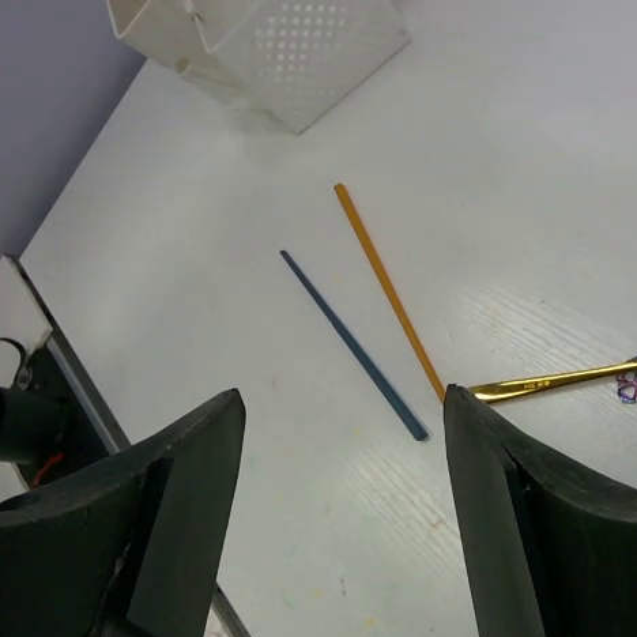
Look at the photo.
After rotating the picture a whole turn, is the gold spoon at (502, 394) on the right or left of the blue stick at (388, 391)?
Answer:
Right
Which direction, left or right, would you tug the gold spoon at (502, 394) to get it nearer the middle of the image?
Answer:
Left
